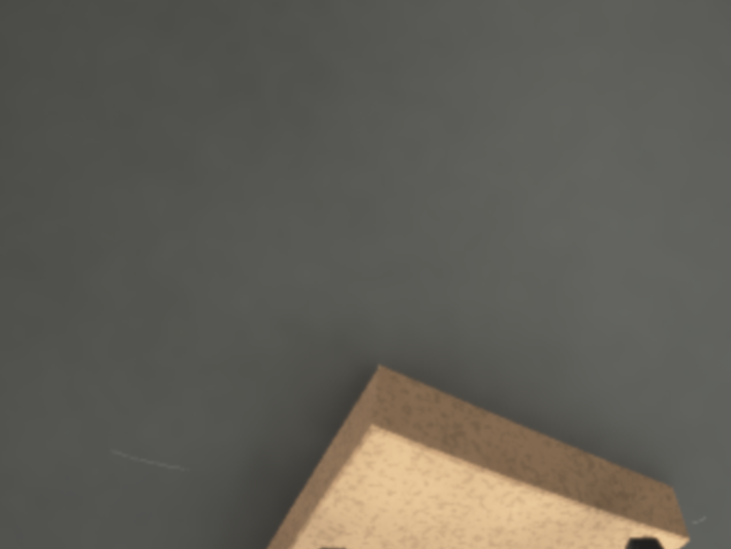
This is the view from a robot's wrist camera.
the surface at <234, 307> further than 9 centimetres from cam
yes
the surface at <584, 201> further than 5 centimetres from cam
yes
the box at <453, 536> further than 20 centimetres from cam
no
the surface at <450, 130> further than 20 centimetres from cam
no
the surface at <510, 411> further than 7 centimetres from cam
yes
